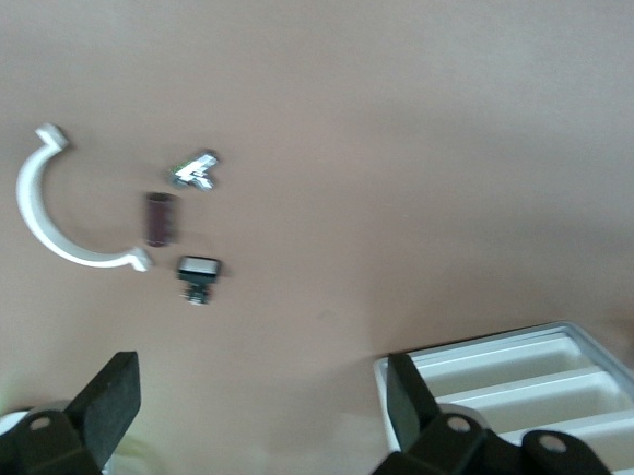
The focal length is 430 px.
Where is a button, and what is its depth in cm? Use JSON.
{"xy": [198, 275], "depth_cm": 52.2}
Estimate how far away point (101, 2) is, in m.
0.434
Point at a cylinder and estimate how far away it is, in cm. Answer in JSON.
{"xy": [160, 220], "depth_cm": 50.2}
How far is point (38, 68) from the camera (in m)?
0.457
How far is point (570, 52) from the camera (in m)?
0.460
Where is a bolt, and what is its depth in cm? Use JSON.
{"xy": [196, 170], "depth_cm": 48.4}
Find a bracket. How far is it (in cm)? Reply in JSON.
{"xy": [33, 201], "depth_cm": 50.1}
